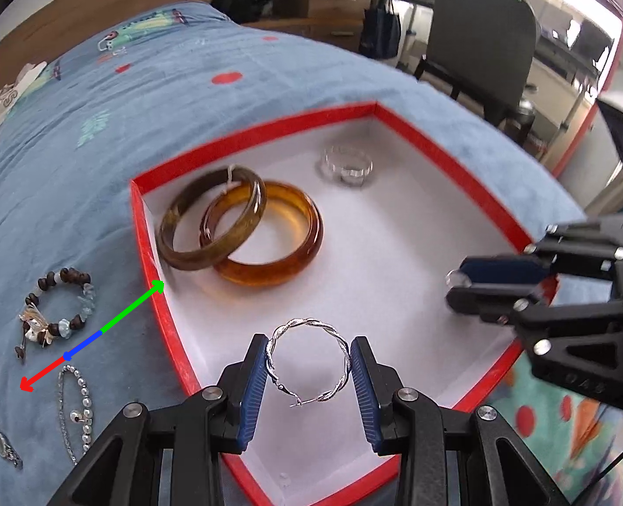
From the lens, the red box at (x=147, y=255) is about 12.0 centimeters away.
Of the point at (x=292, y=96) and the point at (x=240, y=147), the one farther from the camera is the point at (x=292, y=96).
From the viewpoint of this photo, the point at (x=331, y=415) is 11.5 centimeters away.
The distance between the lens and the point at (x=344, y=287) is 15.2 centimeters.
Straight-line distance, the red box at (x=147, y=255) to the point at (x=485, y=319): 17.8 centimeters.
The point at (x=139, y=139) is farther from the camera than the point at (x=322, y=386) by 10.0 centimeters.
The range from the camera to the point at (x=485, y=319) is 11.6 centimeters.
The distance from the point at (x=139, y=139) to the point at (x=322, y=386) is 28.0 centimeters.
